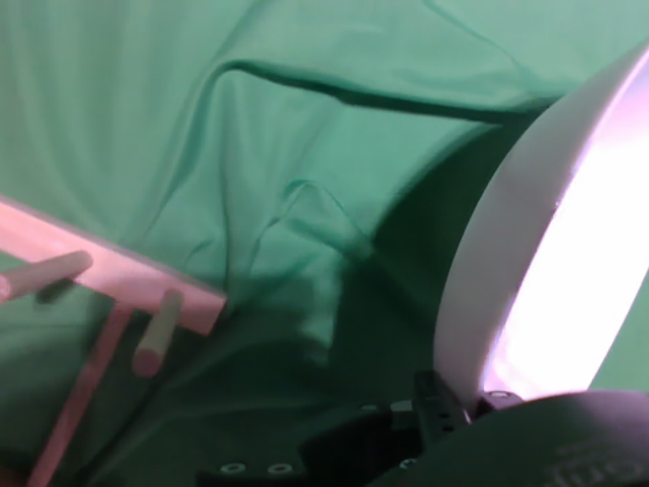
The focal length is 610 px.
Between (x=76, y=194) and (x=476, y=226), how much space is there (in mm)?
199

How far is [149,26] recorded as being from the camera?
28.3 centimetres

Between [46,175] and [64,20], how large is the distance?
0.227 feet

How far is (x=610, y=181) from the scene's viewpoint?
21.7cm

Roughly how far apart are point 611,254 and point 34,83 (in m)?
0.255

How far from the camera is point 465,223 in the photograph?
0.318 meters

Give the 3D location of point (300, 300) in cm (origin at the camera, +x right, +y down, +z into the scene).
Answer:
(-1.2, 2.9, 30.5)

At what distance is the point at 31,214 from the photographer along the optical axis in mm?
269

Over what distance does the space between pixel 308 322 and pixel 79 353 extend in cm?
10.8

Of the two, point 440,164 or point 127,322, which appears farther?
point 440,164

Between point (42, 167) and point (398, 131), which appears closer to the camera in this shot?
point (42, 167)

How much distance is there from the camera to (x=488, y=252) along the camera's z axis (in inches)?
5.76

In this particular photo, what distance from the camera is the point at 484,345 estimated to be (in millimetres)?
138

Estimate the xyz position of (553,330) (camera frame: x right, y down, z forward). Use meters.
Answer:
(0.087, 0.033, 0.229)

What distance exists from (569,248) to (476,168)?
0.339ft

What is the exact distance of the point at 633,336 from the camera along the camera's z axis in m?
0.342

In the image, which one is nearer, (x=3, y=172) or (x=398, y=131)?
(x=3, y=172)

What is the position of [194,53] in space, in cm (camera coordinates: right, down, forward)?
(-6.0, -8.8, 28.7)

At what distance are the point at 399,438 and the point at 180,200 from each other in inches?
7.46

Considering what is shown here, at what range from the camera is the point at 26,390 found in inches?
11.16

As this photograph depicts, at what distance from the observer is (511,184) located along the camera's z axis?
0.146 metres
